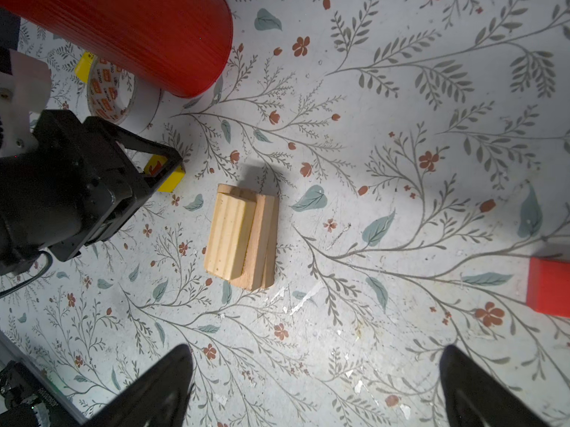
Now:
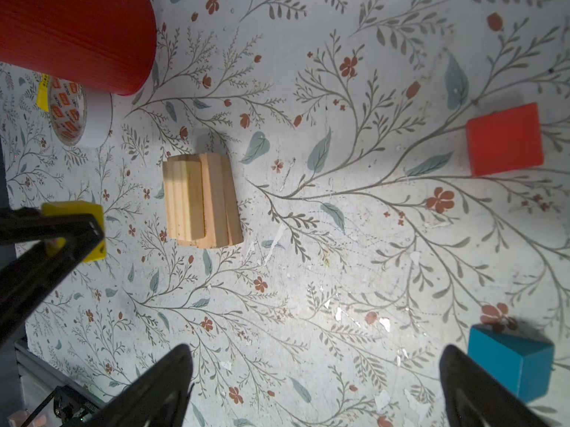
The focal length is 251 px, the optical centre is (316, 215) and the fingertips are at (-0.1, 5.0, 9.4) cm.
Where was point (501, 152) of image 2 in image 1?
[566, 300]
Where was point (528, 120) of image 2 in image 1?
out of view
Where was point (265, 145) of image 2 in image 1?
[322, 201]
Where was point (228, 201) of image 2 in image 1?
[270, 243]
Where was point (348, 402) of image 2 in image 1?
out of view
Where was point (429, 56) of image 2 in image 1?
[510, 181]
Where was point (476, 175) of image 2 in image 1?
[531, 305]
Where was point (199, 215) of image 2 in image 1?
[242, 255]
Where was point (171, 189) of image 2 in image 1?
[221, 222]
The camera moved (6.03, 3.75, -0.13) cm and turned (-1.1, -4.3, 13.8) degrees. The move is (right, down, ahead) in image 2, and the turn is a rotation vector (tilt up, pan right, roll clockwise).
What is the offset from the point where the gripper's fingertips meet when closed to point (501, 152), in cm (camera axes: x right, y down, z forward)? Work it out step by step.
Match in image 1: (566, 300)
Lens distortion: small
With the camera's turn undone = (566, 300) rotated by (1.1, 4.3, -13.8) degrees = (619, 232)
Disparity in x = 619 - 501 = 118 px
Pixels from centre = 619 - 316 = 303 px
Depth = (focal length · move right - pixels from centre · move ahead) / disparity = (251 · 6.03 - 303 · (-0.13)) / 118 = (1513.53 - (-39.39)) / 118 = 1552.92 / 118 = 13.2 cm
Right of the camera ≈ 9.8 cm
Down from the camera ≈ -3.1 cm
Offset = (right, down, depth) - fingertips = (9.8, -3.1, 13.2) - (-0.1, 5.0, 9.4) = (9.9, -8.1, 3.8) cm
Would closing now pinch that exact spot? no
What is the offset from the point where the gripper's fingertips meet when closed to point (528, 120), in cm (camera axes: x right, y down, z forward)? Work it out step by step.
Match in image 1: out of view, so can't triangulate
Depth by eye ≈ 12.6 cm
Right of the camera ≈ 10.7 cm
Down from the camera ≈ -4.5 cm
Offset = (right, down, depth) - fingertips = (10.7, -4.5, 12.6) - (-0.1, 5.0, 9.4) = (10.8, -9.5, 3.2) cm
Would closing now pinch that exact spot? no
